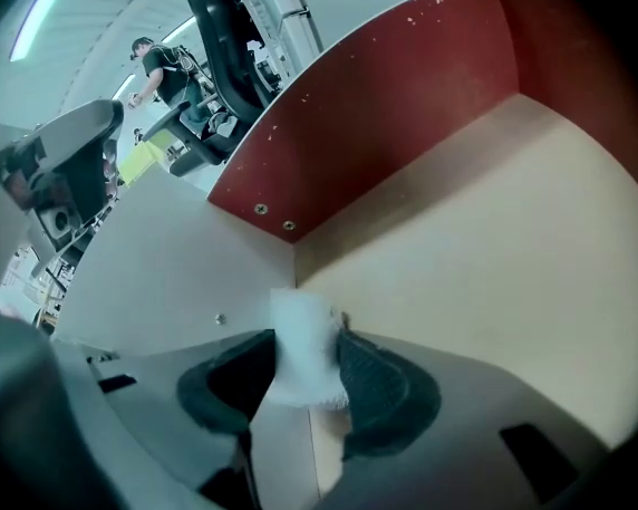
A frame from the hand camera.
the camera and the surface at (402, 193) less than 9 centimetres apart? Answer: no
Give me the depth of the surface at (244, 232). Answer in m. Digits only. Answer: 0.137
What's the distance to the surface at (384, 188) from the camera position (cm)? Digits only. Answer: 13.0
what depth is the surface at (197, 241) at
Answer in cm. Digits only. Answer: 10.2
